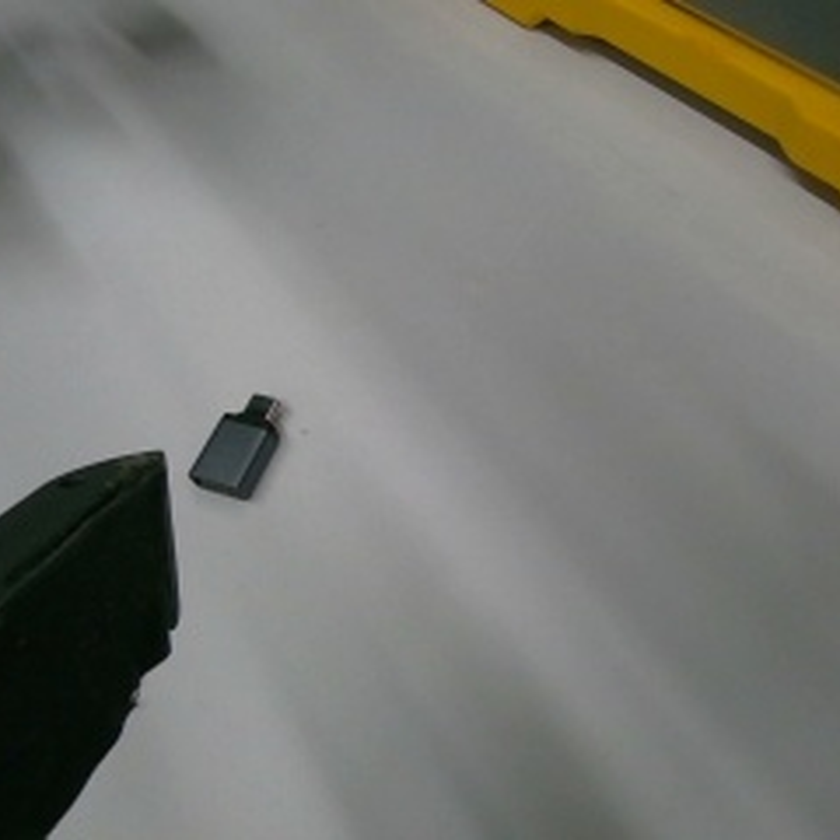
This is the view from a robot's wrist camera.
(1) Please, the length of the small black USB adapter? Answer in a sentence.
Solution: Judging from the image, the small black USB adapter is about 0.027 m long.
